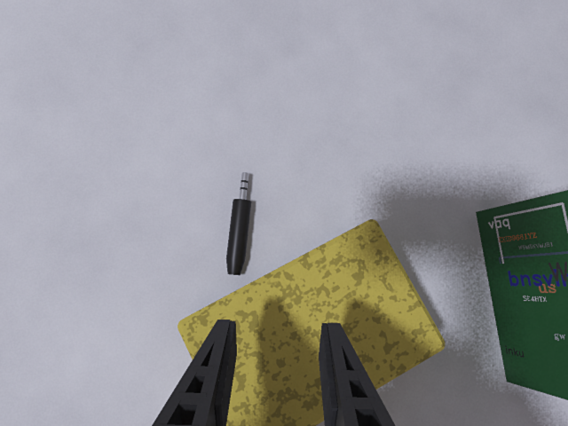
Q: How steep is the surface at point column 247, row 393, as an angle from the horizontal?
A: 0 deg.
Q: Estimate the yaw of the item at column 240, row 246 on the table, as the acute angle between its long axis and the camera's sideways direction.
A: 85 deg.
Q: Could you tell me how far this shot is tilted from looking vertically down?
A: 10 deg.
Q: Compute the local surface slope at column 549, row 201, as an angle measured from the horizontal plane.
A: 77 deg.
